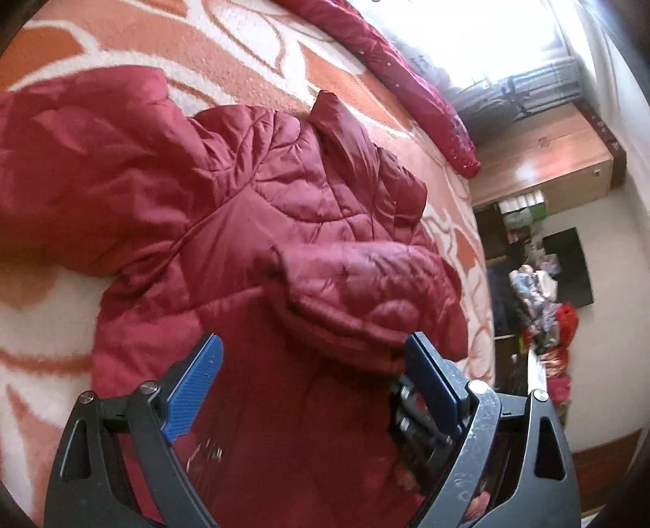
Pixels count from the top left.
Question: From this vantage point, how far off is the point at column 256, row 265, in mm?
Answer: 155 millimetres

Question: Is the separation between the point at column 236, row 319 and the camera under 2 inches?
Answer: no

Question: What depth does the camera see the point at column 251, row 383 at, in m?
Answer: 0.139 metres

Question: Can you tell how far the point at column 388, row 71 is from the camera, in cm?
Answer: 58.9 centimetres

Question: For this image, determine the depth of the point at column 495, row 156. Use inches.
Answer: 63.7 inches

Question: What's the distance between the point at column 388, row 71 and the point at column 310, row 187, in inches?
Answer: 27.9 inches

